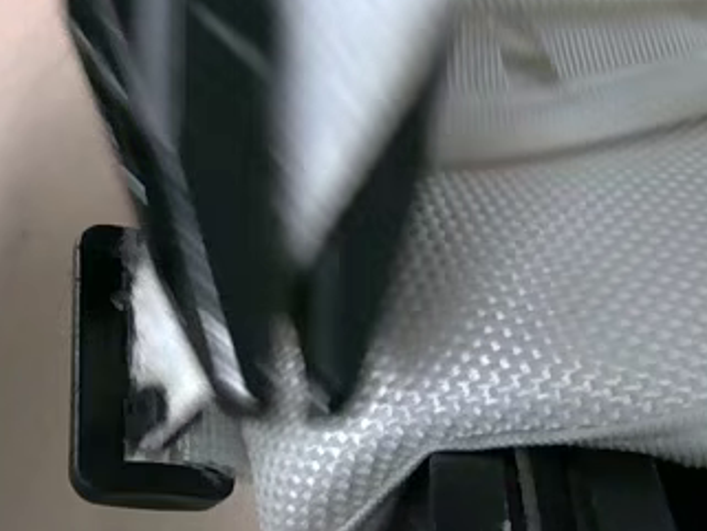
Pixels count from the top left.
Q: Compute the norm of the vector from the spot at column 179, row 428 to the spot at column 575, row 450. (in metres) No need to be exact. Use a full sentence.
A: A string stretched from the spot at column 179, row 428 to the spot at column 575, row 450 would measure 0.04 meters.
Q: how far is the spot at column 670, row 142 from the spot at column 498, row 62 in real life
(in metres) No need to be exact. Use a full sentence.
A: The distance from the spot at column 498, row 62 to the spot at column 670, row 142 is 0.02 meters.
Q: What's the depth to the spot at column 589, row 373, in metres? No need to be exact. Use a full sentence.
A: The spot at column 589, row 373 has a depth from the camera of 0.07 meters.
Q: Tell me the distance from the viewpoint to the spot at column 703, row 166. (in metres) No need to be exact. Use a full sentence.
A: Looking through the camera, the spot at column 703, row 166 is about 0.09 meters away.
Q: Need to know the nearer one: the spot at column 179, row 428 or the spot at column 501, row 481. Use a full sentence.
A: Comparing how far the spot at column 179, row 428 and the spot at column 501, row 481 are from the camera, the nearer is the spot at column 501, row 481.
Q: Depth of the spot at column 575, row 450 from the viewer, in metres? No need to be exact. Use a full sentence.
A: The distance from the camera to the spot at column 575, row 450 is 0.07 meters.
